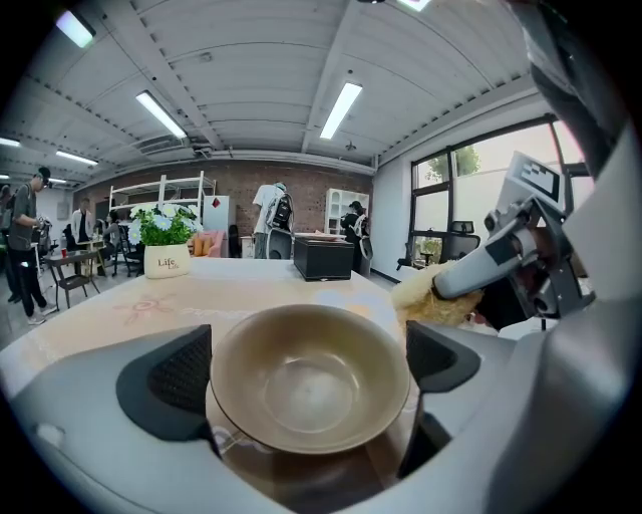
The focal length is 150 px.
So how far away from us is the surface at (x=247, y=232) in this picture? about 10.3 ft
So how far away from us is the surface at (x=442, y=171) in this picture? about 6.7 ft
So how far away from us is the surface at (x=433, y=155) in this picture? about 6.9 ft
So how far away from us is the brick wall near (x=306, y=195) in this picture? about 10.9 ft
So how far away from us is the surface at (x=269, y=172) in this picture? about 10.0 ft
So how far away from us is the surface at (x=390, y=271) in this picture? about 10.3 ft
